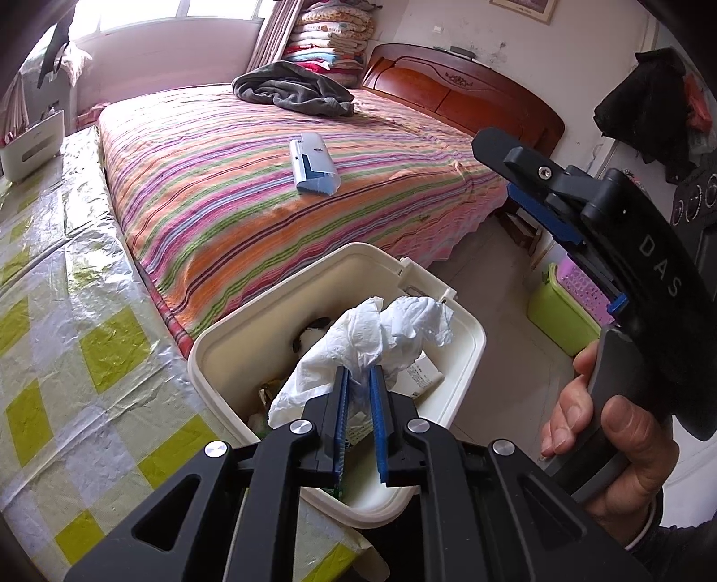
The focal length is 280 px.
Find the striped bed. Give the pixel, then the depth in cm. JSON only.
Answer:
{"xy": [269, 188], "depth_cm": 30.9}

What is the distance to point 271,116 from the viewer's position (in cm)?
55.8

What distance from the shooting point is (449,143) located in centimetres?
101.0

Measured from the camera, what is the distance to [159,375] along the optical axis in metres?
0.14

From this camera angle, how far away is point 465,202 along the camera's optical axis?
798 millimetres

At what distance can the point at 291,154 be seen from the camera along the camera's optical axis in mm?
364

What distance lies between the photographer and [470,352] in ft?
0.80

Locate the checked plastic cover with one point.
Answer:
(67, 336)

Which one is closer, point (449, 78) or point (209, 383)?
point (209, 383)

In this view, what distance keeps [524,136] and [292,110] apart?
1641mm

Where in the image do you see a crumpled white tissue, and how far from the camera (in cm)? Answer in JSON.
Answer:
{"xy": [381, 336], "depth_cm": 12.3}

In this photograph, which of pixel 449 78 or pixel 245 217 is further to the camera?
pixel 449 78

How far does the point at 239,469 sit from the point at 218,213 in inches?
10.52

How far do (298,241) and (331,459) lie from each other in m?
0.27

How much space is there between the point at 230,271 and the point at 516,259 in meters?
1.75

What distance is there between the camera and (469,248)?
1.42 m

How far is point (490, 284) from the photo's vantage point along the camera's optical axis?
1.27 meters

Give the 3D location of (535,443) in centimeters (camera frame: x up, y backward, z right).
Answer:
(-49.9, -74.5, 63.3)

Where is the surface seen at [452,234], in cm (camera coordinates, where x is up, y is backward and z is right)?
(24.8, -92.0, 33.5)

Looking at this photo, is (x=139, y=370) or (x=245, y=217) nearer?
(x=139, y=370)
